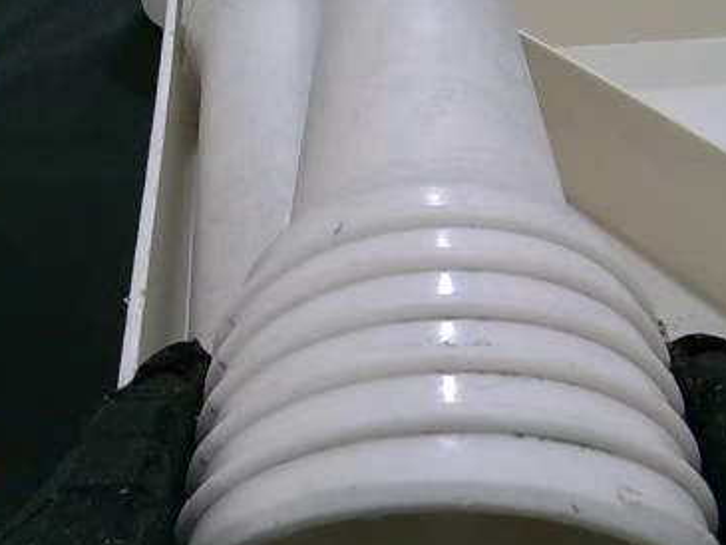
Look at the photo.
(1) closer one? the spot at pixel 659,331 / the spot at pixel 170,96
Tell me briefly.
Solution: The spot at pixel 659,331.
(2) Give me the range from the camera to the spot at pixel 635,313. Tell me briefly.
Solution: 7.7 cm from the camera.
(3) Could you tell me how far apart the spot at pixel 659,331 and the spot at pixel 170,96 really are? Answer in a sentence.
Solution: I'd say 11.2 cm.
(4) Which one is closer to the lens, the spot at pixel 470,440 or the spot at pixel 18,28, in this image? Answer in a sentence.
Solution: The spot at pixel 470,440 is closer.
